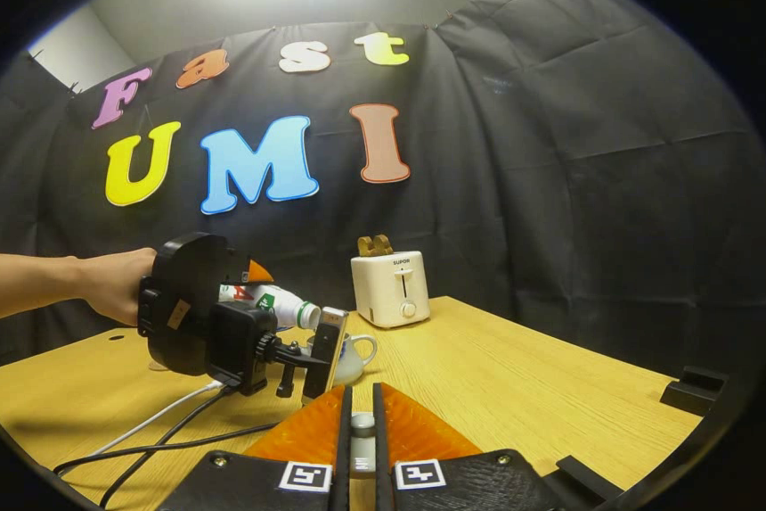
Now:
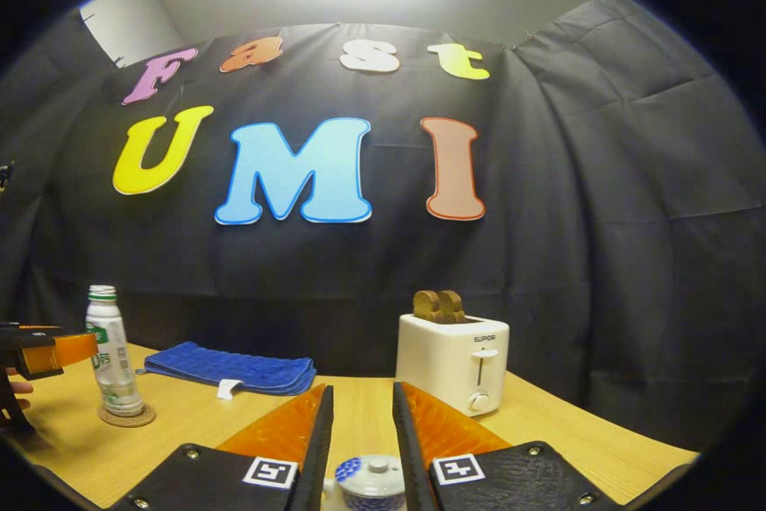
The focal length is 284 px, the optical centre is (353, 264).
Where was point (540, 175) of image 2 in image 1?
[455, 138]
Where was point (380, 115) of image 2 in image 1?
[318, 109]
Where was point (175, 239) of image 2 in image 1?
[174, 231]
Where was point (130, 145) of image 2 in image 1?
[114, 164]
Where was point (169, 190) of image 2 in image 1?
[159, 195]
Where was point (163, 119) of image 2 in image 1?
[137, 137]
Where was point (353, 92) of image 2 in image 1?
[293, 92]
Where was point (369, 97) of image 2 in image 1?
[307, 94]
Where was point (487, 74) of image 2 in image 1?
[407, 58]
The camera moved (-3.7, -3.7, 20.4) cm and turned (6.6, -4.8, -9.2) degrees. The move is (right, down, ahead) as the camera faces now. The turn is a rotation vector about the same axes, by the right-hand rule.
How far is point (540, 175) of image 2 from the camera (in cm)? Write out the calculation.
Same point in image 1: (455, 138)
Lens distortion: too large to triangulate
Estimated depth ≈ 59.7 cm
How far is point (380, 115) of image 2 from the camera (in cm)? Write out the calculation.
Same point in image 1: (318, 109)
Lens distortion: too large to triangulate
Estimated depth ≈ 65.3 cm
